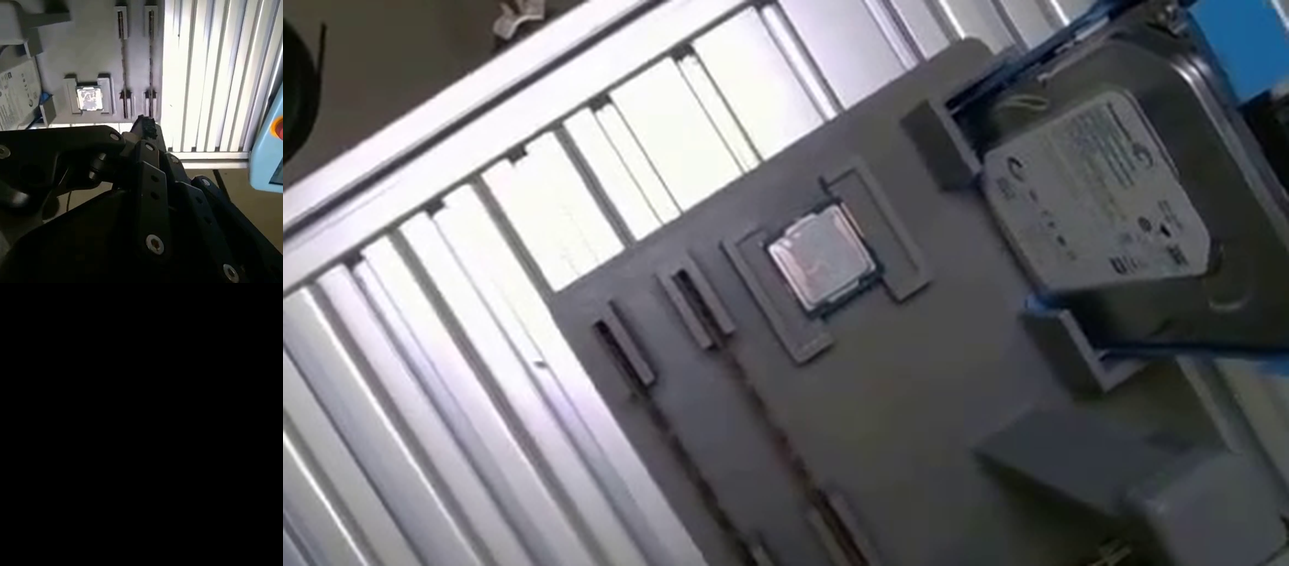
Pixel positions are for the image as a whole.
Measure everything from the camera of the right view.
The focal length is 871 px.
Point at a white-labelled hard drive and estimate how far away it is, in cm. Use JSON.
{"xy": [1100, 195], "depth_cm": 26.7}
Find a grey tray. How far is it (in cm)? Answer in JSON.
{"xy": [903, 436], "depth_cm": 35.2}
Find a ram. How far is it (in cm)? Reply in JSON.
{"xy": [775, 428], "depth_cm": 35.0}
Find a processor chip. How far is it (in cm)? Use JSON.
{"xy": [815, 260], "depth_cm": 33.9}
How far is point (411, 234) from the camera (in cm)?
35.6
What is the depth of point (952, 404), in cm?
35.2
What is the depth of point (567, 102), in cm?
35.4
